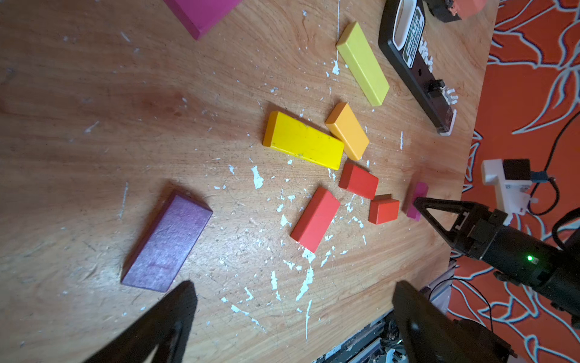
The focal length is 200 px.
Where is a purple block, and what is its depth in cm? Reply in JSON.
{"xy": [167, 240], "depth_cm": 13.4}
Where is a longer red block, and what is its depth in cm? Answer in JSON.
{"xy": [315, 220], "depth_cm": 21.4}
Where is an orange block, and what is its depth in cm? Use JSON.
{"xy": [347, 131], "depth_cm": 22.3}
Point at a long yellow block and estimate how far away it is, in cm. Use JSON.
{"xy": [302, 141], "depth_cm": 18.8}
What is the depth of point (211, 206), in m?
0.162
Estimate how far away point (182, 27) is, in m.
0.134
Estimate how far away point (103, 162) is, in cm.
12.1
